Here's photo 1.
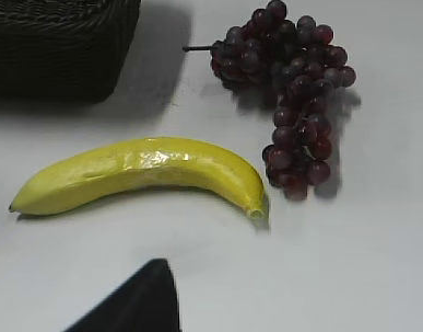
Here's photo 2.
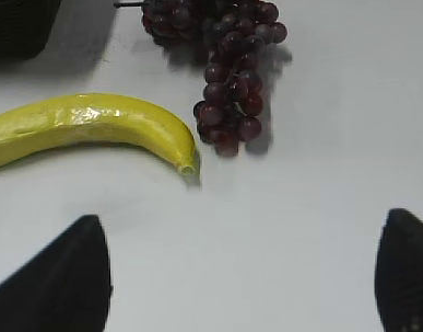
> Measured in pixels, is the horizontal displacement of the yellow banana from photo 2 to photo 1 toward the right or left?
right
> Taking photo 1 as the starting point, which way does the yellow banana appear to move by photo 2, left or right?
left
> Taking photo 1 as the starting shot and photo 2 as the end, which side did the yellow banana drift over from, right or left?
right
